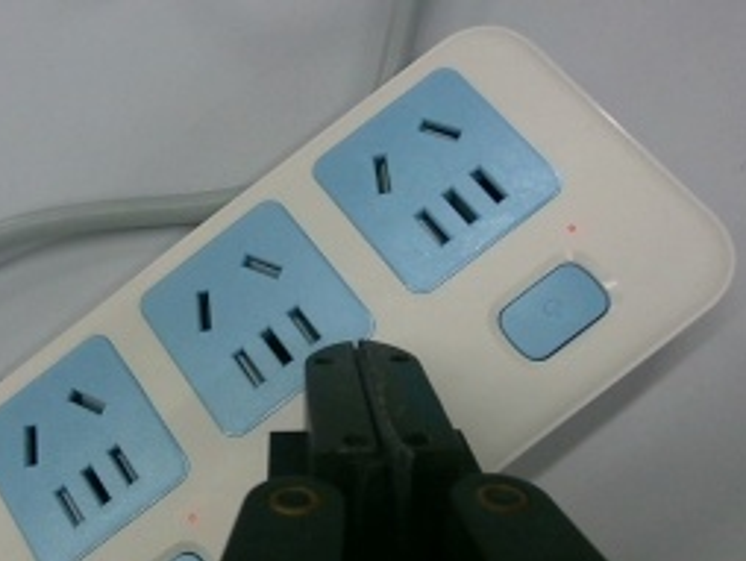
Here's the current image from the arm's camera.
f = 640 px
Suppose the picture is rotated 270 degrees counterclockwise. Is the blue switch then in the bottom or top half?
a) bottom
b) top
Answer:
a)
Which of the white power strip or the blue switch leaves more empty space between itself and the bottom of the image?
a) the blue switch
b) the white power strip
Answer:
b)
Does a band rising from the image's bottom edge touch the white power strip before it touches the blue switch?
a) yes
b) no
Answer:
b)
